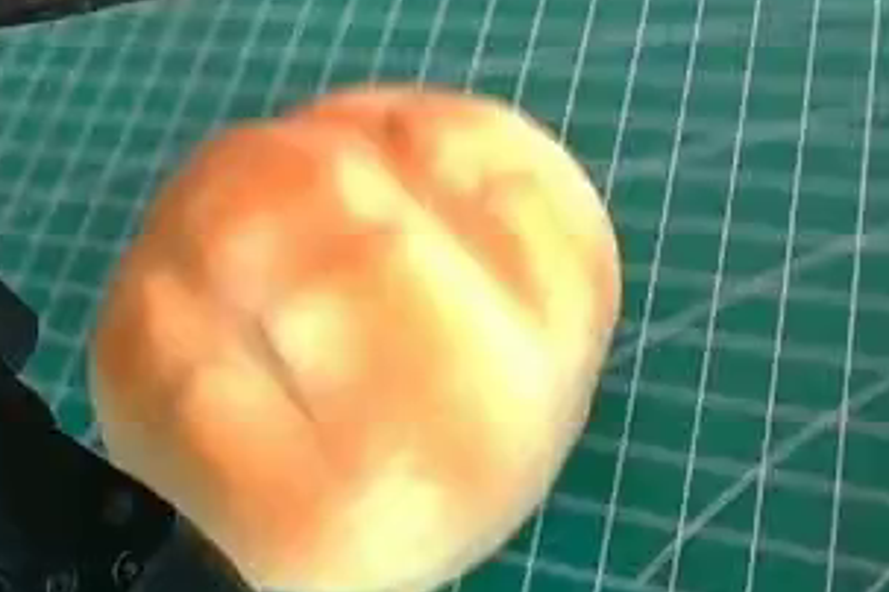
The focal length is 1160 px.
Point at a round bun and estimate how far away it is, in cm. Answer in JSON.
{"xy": [359, 344], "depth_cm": 14.1}
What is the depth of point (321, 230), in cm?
15.0
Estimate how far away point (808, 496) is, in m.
0.159
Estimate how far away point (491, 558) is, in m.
0.167
